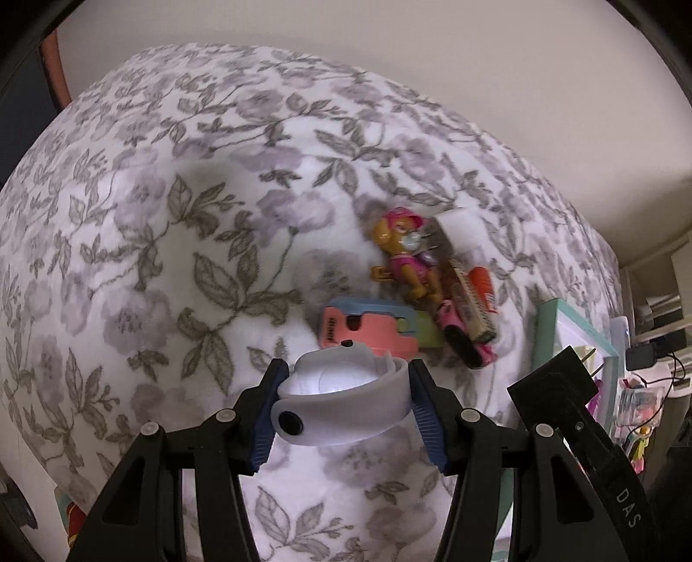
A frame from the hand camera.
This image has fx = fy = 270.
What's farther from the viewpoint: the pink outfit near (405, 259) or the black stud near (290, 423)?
The pink outfit.
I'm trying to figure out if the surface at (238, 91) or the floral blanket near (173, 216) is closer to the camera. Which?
The floral blanket near (173, 216).
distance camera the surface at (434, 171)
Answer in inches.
10.5 inches.
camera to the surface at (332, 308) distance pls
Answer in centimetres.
17.8 centimetres.
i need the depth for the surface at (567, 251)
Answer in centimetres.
30.1 centimetres.
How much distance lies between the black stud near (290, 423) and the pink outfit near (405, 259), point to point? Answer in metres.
0.150 metres.
